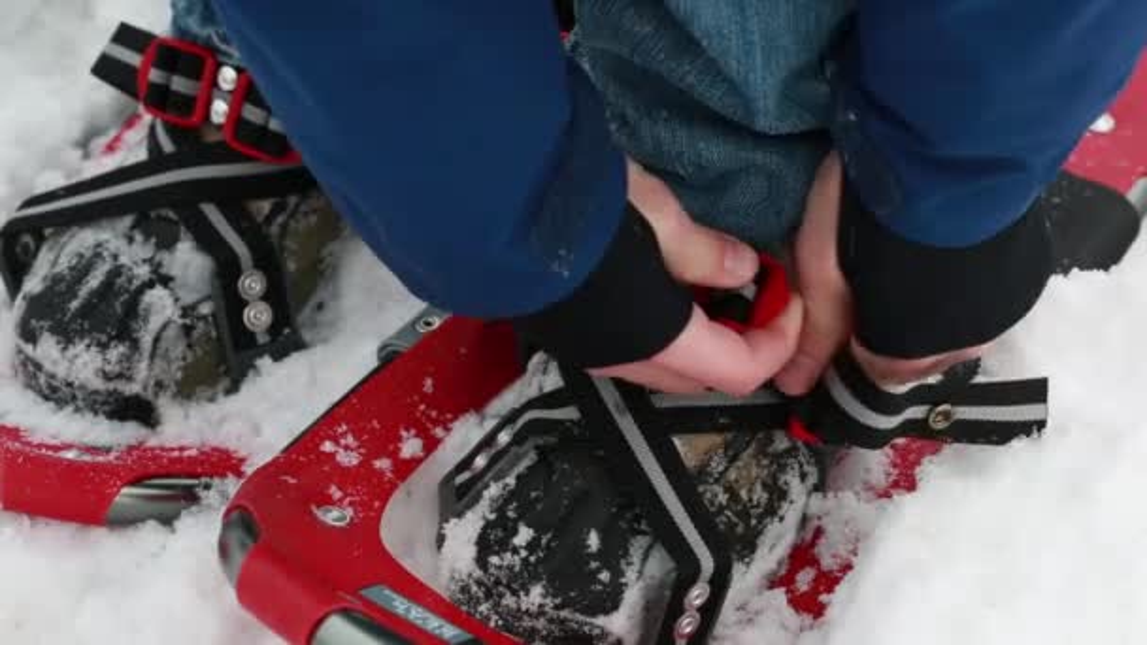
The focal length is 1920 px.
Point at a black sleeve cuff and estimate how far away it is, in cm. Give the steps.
Position in the image: (938, 283)
Edges: (849, 285), (1046, 280)
Size in pixels = √((1046 - 849)² + (285 - 280)²) = 197 px
Real size ≈ 7.6 cm
Depth = focal length · real size / size in pixels = 1920 · 7.6 / 197 = 74.1 cm
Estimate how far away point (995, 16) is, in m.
0.66
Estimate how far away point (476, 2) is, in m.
0.67
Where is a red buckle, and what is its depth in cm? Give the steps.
Position in the image: (234, 123)
Edges: (231, 93), (272, 163)
Size in pixels = √((272 - 231)² + (163 - 93)²) = 81 px
Real size ≈ 4.0 cm
Depth = focal length · real size / size in pixels = 1920 · 4.0 / 81 = 94.8 cm
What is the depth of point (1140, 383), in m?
0.88
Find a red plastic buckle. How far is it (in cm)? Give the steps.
Position in the image: (204, 82)
Edges: (161, 36), (195, 125)
Size in pixels = √((195 - 161)² + (125 - 36)²) = 95 px
Real size ≈ 4.7 cm
Depth = focal length · real size / size in pixels = 1920 · 4.7 / 95 = 95.0 cm
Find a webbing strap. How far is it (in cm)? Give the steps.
Position in the image: (921, 408)
Edges: (795, 408), (1046, 408)
Size in pixels = 1046 - 795 = 251 px
Real size ≈ 10.8 cm
Depth = focal length · real size / size in pixels = 1920 · 10.8 / 251 = 82.6 cm
